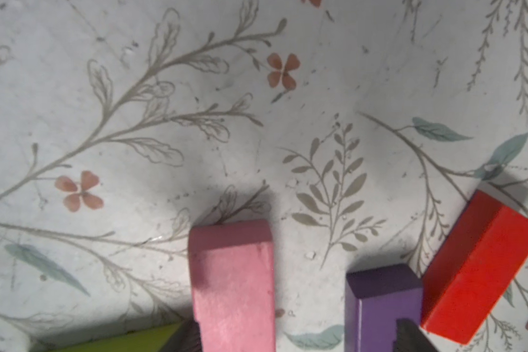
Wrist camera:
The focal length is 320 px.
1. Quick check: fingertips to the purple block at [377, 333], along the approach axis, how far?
0.9 in.
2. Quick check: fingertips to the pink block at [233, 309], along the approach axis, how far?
0.5 in.
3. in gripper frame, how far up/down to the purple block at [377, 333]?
1.2 in down.
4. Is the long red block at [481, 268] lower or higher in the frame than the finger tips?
Higher.
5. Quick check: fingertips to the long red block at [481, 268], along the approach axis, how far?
1.4 in.
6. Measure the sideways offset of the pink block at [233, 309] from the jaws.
0.8 in to the left.
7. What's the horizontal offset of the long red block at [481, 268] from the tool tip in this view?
3.1 in to the right.
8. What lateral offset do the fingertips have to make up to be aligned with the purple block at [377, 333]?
1.3 in to the right.
